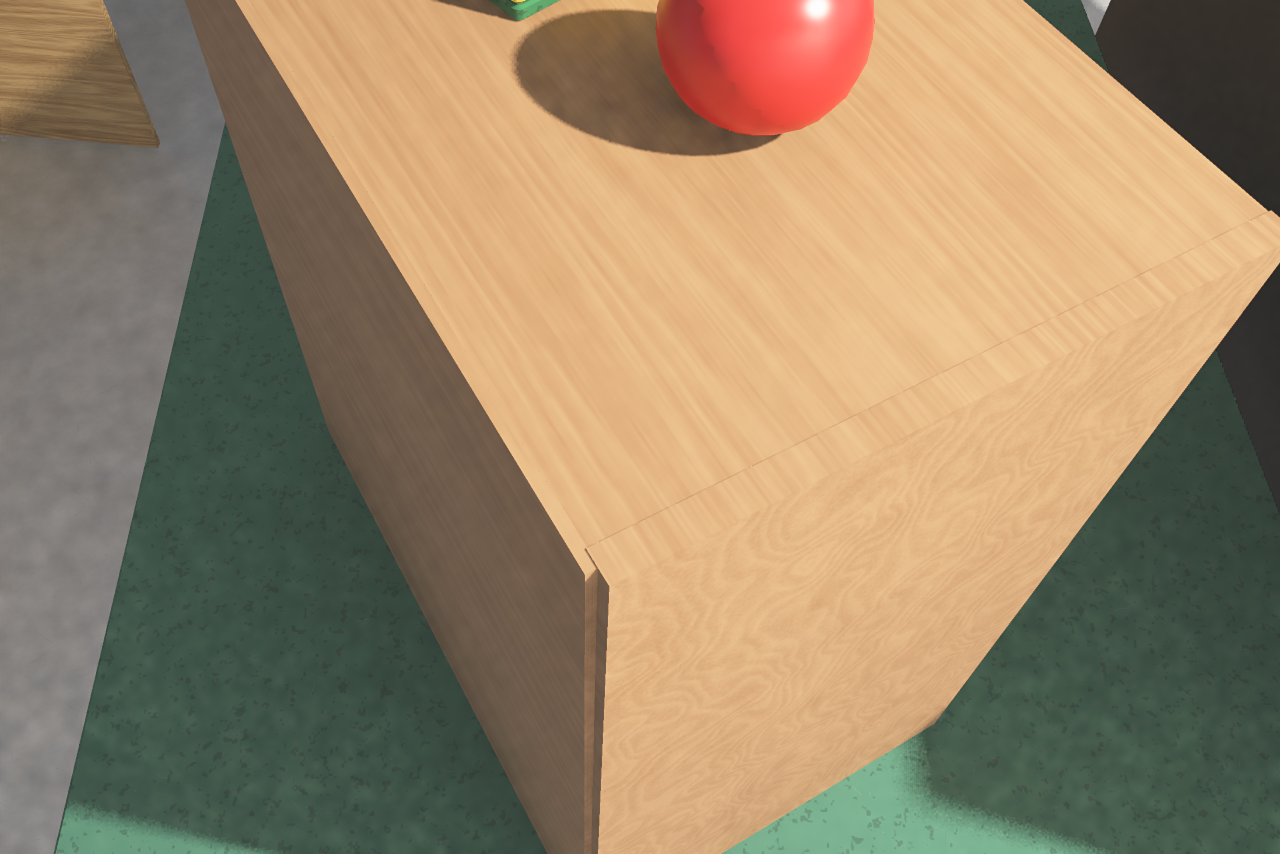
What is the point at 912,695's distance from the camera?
0.600 meters

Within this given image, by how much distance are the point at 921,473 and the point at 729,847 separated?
40.3 cm

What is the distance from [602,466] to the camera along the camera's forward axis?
29.5 cm

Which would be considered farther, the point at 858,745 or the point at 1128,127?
the point at 858,745

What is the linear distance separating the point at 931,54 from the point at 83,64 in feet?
6.584

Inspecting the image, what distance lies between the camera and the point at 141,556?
29.70 inches

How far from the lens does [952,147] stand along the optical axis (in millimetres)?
365

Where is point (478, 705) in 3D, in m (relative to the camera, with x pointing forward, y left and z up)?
(0.663, 0.092, -0.159)

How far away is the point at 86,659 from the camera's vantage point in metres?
1.617

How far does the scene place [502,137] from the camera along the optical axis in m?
0.359

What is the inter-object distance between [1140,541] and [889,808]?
266mm

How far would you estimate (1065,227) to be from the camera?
1.142ft

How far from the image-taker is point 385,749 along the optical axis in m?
0.691

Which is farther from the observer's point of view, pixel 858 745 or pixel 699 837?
pixel 858 745

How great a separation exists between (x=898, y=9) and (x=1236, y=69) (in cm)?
66.0

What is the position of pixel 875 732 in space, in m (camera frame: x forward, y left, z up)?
(0.627, -0.127, -0.165)

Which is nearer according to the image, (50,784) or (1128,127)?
(1128,127)

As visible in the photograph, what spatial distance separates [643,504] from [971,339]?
0.107 metres

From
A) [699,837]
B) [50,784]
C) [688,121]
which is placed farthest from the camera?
[50,784]

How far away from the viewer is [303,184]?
427 millimetres

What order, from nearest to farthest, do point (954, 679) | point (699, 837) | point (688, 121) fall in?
point (688, 121) → point (699, 837) → point (954, 679)

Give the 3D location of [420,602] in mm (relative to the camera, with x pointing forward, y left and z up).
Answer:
(724, 137, -110)

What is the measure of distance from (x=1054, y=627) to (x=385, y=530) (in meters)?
0.436
